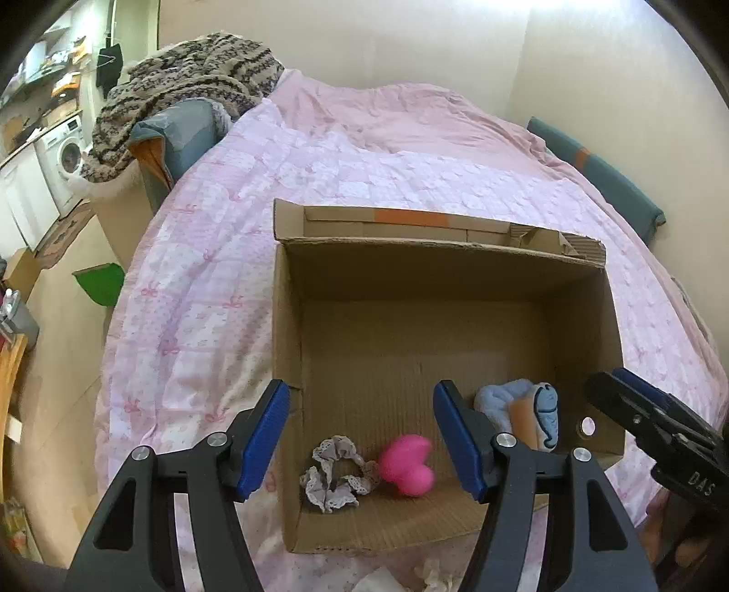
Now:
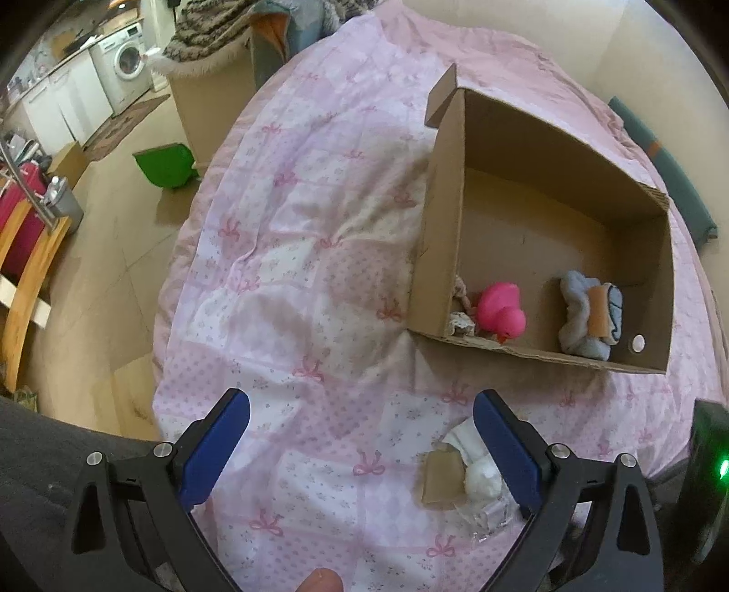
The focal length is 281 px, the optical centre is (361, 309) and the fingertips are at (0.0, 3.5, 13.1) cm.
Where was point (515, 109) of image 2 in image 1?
[362, 240]
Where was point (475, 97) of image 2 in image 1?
[302, 247]
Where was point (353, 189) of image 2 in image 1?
[231, 351]
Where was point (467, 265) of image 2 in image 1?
[357, 418]
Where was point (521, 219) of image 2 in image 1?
[415, 343]
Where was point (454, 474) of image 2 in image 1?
out of view
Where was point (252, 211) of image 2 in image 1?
[144, 389]
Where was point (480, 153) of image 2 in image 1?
[341, 289]
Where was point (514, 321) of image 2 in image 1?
[420, 481]
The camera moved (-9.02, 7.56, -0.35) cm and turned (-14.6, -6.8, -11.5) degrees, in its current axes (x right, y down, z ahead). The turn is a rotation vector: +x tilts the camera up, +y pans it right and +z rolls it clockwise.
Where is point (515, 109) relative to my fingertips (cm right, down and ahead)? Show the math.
In image 1: (362, 240)
Lens distortion: too large to triangulate
Depth ≈ 14.7 cm
Right of the camera ≈ 11.7 cm
Down from the camera ≈ -15.2 cm
Offset = (right, down, depth) − fingertips = (11.7, -15.2, 14.7) − (0.0, 3.5, 13.1) = (11.7, -18.7, 1.6) cm
If I closed now, would that point be between the fingertips? no
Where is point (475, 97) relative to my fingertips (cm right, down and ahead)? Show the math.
In image 1: (302, 247)
Lens distortion: too large to triangulate
Depth ≈ 14.9 cm
Right of the camera ≈ 8.4 cm
Down from the camera ≈ -15.5 cm
Offset = (right, down, depth) − fingertips = (8.4, -15.5, 14.9) − (0.0, 3.5, 13.1) = (8.4, -19.0, 1.8) cm
If I closed now, would that point be between the fingertips? no
